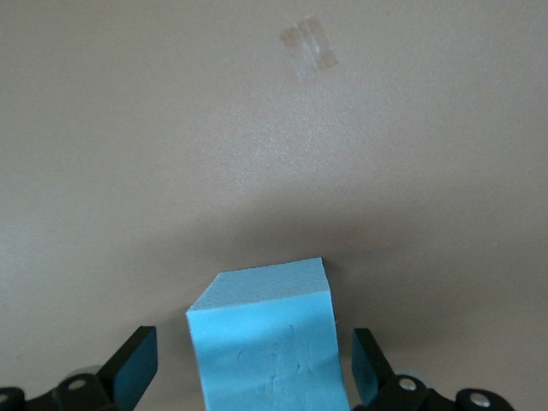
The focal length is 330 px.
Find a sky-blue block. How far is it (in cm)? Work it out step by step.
Position in the image: (263, 334)
Edges: (196, 356), (335, 333)
Span in the image = √((335 − 196)² + (356 − 333)²) = 141 px
Real span ≈ 5.5 cm
Distance from the camera = focal length × real span ÷ span in the image = 330 × 5.5 ÷ 141 = 12.9 cm
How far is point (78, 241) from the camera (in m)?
0.193
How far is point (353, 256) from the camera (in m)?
0.185
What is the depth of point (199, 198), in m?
0.186
